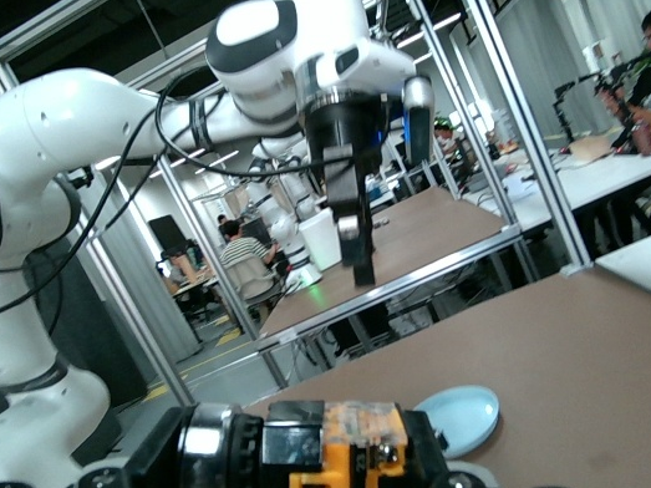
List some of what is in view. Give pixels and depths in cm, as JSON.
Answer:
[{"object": "switch", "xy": [330, 461], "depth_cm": 13.0}]

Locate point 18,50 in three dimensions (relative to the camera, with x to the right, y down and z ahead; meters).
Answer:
(-0.783, -0.493, 1.240)

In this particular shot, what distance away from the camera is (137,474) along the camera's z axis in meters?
0.12

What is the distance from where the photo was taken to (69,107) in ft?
1.59

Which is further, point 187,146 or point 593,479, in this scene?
point 593,479

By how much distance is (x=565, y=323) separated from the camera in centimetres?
100.4

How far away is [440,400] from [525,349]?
225 millimetres

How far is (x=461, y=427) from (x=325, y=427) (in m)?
0.76

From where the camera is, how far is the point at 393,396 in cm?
105.3

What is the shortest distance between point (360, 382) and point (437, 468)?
3.708ft

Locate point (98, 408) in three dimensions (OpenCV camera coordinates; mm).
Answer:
(-337, 246, 712)

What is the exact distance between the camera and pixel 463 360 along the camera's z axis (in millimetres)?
1059

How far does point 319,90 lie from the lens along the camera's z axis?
1.309 feet

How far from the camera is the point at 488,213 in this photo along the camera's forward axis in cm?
228.7

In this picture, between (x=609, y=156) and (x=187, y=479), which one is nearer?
(x=187, y=479)

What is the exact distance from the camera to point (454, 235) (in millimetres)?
2170

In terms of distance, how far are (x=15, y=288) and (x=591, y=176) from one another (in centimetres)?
217.0
